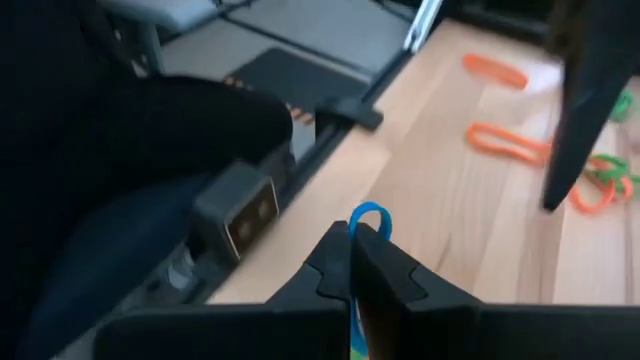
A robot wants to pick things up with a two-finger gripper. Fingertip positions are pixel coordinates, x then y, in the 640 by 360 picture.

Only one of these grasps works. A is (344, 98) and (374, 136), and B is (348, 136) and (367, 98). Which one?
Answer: B

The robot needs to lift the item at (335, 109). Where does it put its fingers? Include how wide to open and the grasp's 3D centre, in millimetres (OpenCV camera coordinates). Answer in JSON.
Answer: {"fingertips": [[341, 134], [364, 97]], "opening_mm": 63, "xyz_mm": [30, -63, 309]}

